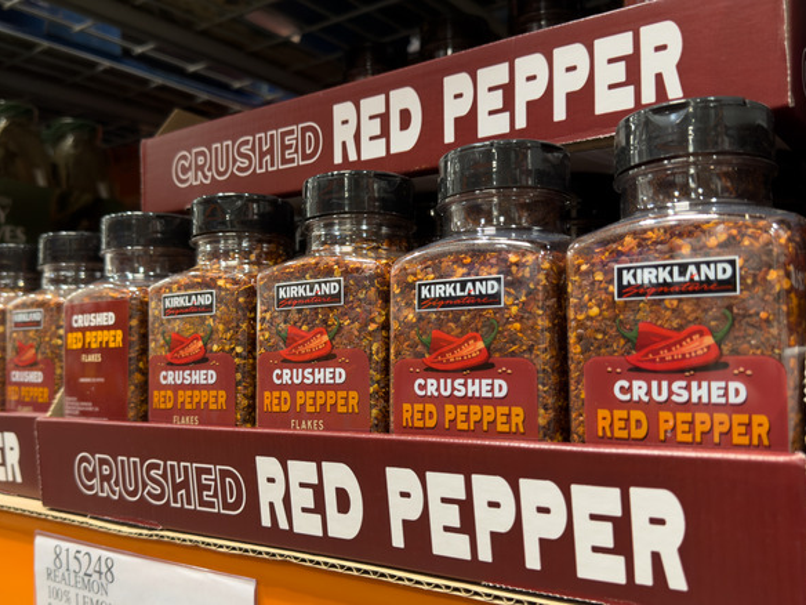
In this picture, how far from the camera is the jar label at column 687, row 404 in mm? Roughly is fine. Digits only.
=> 380
Does the spice jar neck at column 696, row 184 sit beyond the 210 millimetres mark from the camera?
=> Yes
Please estimate how far the spice jar neck at column 696, row 184 lies from the jar label at column 687, row 404. In mm, please. Roughly is fine. Digits only.
=> 87
Range to the point at column 692, row 238 in mm? Roughly is fine. Digits only.
=> 382
What's the depth to the plastic spice jar at column 692, row 287 in mm? Roughly is fine. Digits only.
=> 381
Estimate how far from the lens the black screw lid at column 694, row 130 is. In mm, please. Roughly is fine. Digits only.
=> 396
Find the distance between the point at column 620, row 351 and the camera. In mm, please. Roughly is fine. Digits only.
=> 395
